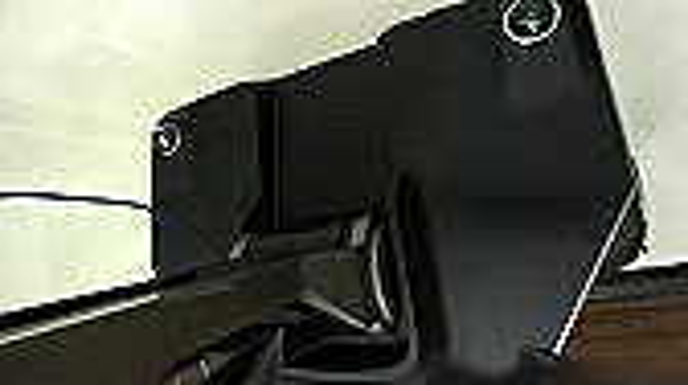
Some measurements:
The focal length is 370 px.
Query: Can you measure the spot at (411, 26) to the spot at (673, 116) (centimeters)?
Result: Roughly 41.6 cm.
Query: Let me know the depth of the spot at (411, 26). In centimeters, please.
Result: Looks like 44.8 cm.
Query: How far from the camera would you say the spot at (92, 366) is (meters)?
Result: It's 0.161 m away.
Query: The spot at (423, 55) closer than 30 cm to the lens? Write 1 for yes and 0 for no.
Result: 0
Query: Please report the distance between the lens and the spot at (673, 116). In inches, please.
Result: Looks like 21.1 in.
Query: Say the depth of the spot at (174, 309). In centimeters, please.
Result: I'd estimate 19.7 cm.
